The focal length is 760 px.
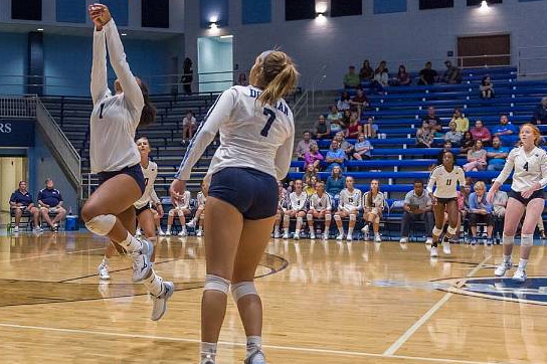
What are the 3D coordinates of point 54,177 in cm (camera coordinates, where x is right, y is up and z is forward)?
(-740, 15, 2548)

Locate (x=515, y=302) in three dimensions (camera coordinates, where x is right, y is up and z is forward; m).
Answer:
(2.29, -1.14, 7.20)

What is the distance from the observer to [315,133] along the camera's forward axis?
67.6ft

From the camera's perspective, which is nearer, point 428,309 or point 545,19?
point 428,309

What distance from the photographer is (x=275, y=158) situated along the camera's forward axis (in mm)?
4211

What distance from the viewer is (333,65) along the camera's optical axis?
25.5 metres

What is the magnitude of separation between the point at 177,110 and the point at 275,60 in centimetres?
2107

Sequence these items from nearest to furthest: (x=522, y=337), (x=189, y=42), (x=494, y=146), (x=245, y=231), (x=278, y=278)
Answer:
(x=245, y=231)
(x=522, y=337)
(x=278, y=278)
(x=494, y=146)
(x=189, y=42)

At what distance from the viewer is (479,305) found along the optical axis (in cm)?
703

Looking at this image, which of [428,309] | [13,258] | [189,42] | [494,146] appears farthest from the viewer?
[189,42]

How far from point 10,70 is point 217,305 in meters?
26.9

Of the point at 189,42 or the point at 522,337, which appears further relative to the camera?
the point at 189,42

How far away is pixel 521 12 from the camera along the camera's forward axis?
23.7 meters

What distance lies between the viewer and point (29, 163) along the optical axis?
26.7m

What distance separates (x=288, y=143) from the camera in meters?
4.22

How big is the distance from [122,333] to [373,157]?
14521 millimetres

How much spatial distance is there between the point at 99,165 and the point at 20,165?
25.1 m

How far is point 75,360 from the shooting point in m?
4.71

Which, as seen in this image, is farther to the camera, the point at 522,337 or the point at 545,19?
the point at 545,19

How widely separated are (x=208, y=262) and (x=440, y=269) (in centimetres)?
678

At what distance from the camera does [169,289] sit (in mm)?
5806

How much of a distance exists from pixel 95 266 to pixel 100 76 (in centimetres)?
529

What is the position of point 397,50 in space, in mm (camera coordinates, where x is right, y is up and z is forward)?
(4076, 4309, 24904)
